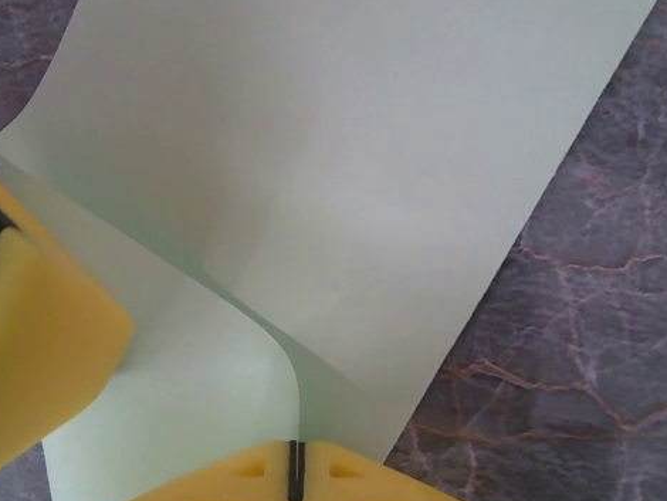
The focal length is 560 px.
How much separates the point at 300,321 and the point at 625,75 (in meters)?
0.066

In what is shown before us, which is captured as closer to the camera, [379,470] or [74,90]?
[379,470]

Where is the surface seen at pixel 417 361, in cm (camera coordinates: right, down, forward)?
(1.4, 1.8, 9.2)

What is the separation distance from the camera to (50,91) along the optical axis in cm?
10.9

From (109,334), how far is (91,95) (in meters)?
0.054

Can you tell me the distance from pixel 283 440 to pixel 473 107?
6.5 cm

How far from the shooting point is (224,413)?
0.315 feet

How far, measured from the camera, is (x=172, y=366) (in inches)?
3.88

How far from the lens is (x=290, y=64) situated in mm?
99

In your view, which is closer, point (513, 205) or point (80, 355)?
point (80, 355)

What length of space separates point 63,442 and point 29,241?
66 mm

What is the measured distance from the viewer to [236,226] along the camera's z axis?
0.099 m

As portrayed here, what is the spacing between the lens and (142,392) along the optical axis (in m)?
0.099

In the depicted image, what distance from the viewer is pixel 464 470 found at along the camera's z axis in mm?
90

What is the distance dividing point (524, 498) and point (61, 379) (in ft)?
0.234

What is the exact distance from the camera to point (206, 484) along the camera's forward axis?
73mm

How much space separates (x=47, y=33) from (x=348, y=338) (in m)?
0.087

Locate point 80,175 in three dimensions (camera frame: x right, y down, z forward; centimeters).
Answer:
(-4.9, -1.5, 10.6)

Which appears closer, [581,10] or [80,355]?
[80,355]

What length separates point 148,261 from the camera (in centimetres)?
10.1

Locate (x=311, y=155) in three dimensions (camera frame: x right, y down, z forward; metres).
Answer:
(-0.004, -0.017, 0.097)
